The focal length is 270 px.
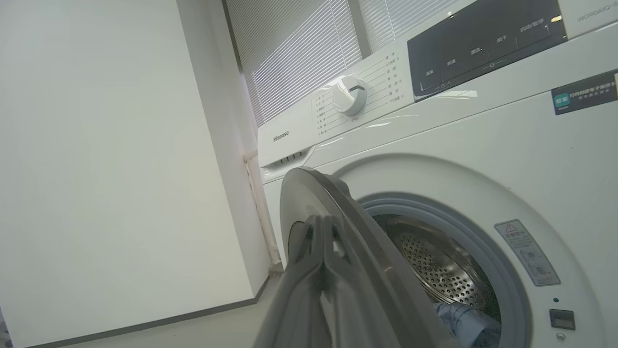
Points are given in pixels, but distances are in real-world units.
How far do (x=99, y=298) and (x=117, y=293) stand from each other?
99 mm

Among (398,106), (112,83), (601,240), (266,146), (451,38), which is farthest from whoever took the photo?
(112,83)

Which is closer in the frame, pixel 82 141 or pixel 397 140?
pixel 397 140

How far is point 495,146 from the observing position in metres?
0.29

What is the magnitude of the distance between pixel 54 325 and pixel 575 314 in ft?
7.12

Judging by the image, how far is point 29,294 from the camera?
4.510ft

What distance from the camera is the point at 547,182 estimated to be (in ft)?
0.87

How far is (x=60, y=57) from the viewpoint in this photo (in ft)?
4.45

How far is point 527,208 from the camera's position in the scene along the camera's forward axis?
0.29 meters

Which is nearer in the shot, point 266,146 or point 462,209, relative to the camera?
point 462,209

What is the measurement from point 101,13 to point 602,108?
1.86m

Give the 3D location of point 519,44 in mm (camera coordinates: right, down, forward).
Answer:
(208, -128, 267)

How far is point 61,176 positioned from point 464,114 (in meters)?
1.83

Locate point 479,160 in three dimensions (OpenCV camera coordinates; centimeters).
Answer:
(19.5, -1.6, 30.5)

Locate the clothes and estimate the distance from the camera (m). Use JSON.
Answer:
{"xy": [468, 327], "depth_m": 0.417}

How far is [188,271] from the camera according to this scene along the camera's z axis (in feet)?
4.69

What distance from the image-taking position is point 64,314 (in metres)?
1.38

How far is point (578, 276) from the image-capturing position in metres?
0.26
